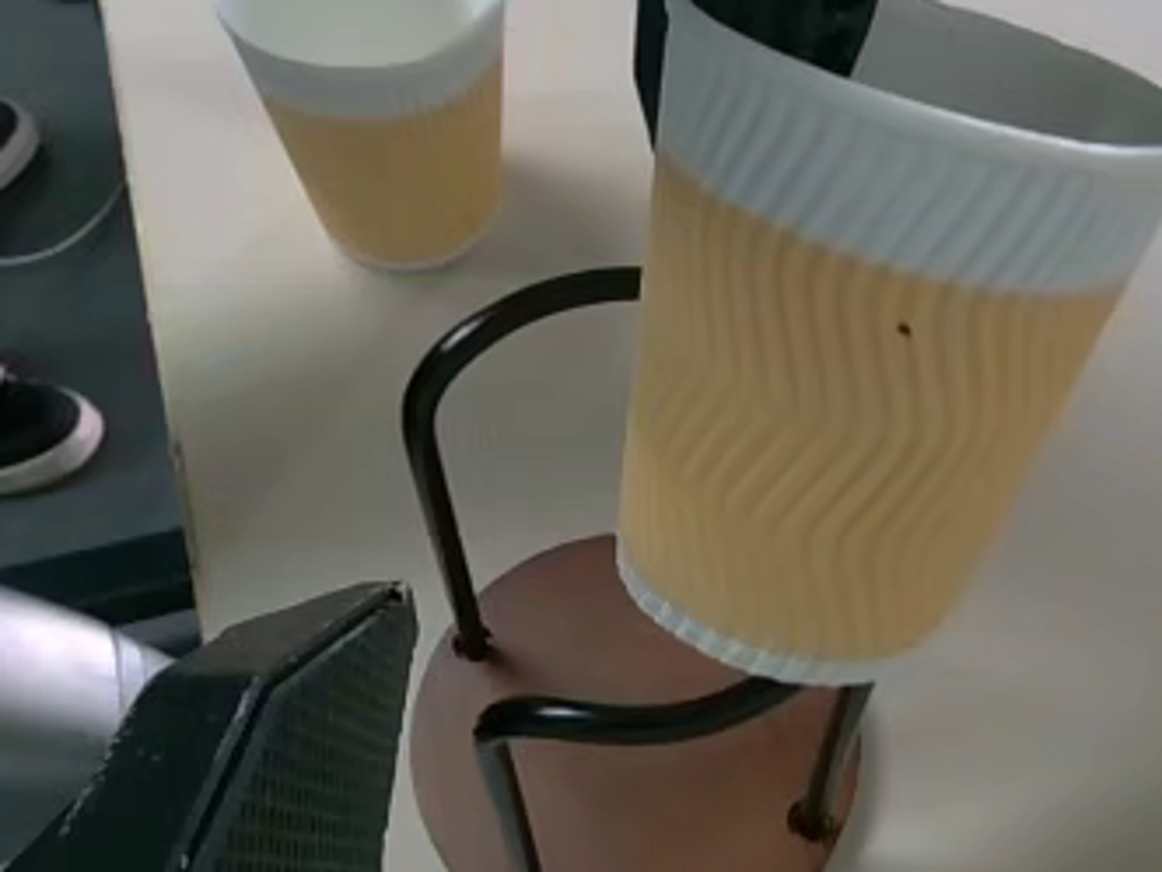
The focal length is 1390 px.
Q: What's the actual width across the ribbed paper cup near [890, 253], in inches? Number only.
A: 2.4
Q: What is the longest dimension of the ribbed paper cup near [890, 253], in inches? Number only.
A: 3.9
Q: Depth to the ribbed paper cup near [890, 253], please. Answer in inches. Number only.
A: 6.3
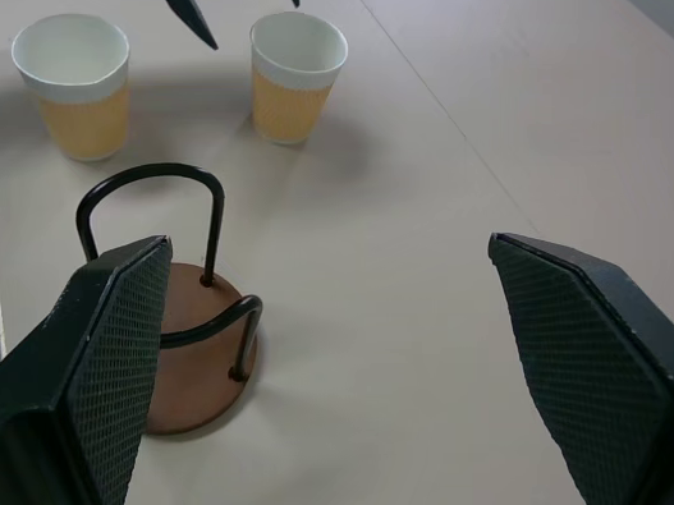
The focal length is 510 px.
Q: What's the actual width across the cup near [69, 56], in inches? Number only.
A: 2.4
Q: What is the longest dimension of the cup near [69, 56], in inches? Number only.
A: 3.9
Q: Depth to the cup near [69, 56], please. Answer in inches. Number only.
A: 14.1
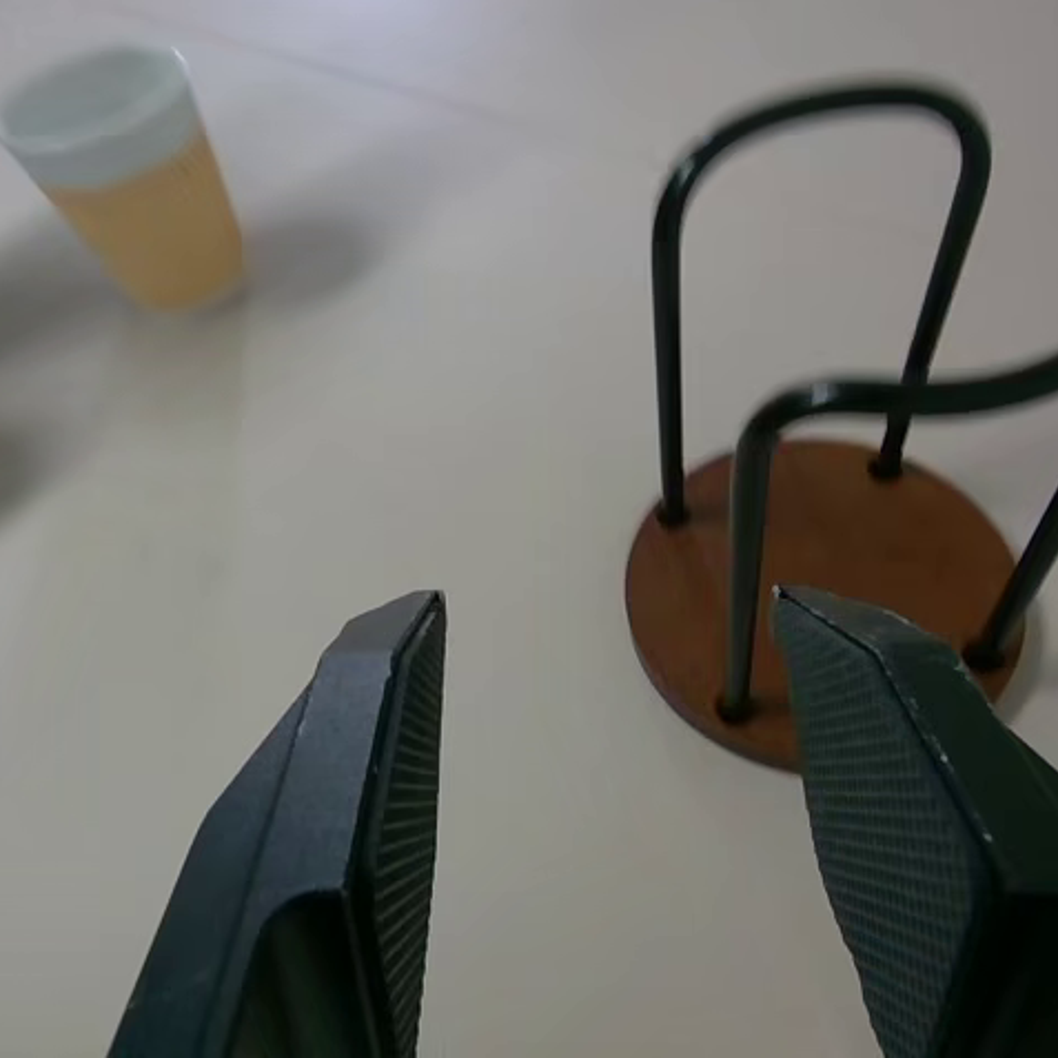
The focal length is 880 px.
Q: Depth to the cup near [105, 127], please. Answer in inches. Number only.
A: 12.0
